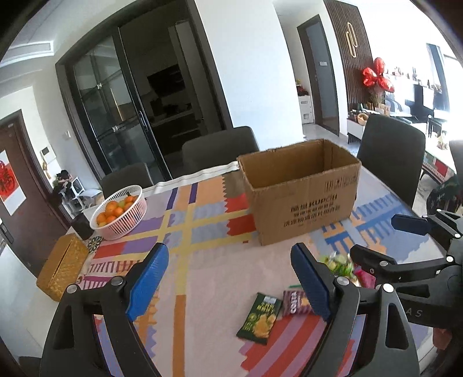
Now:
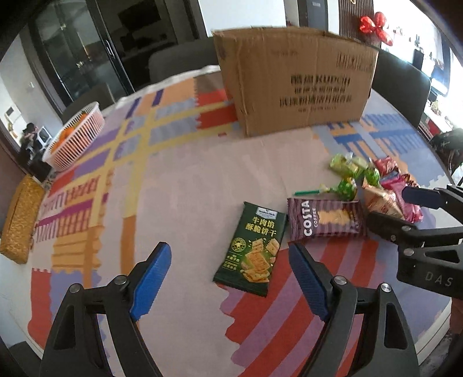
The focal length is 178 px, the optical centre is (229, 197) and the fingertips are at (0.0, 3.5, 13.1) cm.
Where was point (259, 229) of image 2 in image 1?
[265, 308]
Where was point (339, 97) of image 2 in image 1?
[329, 209]
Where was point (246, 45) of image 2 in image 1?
[260, 195]
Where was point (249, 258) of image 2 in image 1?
[257, 324]
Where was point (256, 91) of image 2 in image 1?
[267, 221]
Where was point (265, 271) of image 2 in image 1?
[266, 331]
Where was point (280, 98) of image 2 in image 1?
[284, 221]
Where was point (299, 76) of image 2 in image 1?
[297, 207]
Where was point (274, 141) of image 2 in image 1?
[280, 248]
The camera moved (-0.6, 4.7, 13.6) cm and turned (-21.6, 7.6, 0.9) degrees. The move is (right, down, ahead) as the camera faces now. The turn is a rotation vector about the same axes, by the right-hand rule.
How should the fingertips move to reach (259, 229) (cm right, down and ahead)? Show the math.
In image 1: (265, 308)
Lens distortion: too large to triangulate
Depth by eye ≈ 16.9 cm
Right of the camera ≈ 3.0 cm
Down from the camera ≈ 3.1 cm
Offset = (right, down, depth) − fingertips = (3.0, 3.1, 16.9) − (0.0, 3.5, 13.1) = (3.0, -0.4, 3.8) cm
If I closed now, would that point be between the fingertips? no
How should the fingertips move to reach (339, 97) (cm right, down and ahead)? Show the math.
In image 1: (329, 209)
Lens distortion: too large to triangulate
Depth by eye ≈ 20.0 cm
Right of the camera ≈ 16.7 cm
Down from the camera ≈ -15.0 cm
Offset = (right, down, depth) − fingertips = (16.7, -15.0, 20.0) − (0.0, 3.5, 13.1) = (16.7, -18.5, 6.9) cm
If I closed now, would that point be between the fingertips? no
